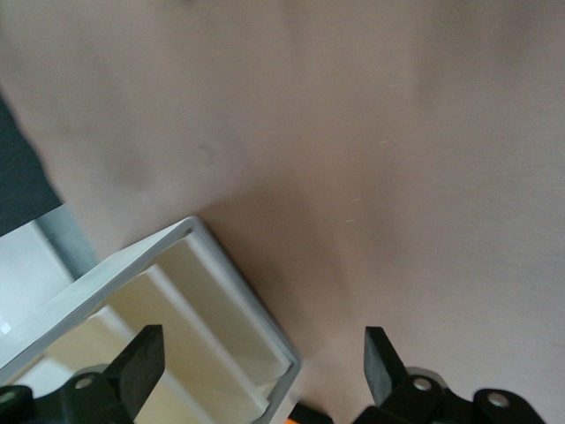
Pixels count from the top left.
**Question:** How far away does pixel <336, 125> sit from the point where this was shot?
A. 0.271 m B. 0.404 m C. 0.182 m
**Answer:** A

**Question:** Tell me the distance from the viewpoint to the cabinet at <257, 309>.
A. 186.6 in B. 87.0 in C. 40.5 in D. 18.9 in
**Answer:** D

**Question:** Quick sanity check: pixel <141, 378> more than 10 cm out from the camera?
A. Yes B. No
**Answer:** A

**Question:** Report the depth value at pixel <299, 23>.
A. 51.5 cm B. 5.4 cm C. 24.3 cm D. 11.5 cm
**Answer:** C

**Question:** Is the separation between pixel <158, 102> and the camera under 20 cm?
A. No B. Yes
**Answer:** A

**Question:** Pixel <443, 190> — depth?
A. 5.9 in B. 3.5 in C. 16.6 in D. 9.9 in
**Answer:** D

